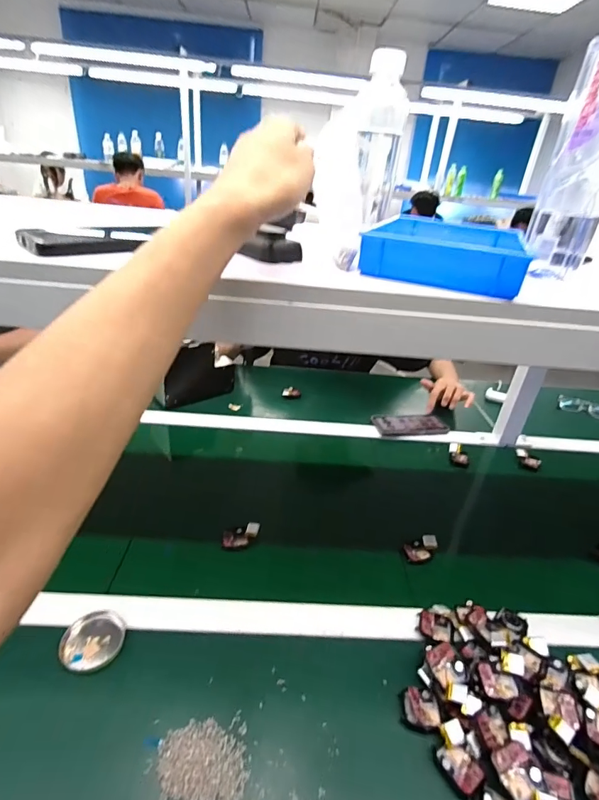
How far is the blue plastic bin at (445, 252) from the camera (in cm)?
43.4
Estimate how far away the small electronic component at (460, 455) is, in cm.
84.9
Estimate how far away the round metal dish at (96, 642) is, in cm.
47.1
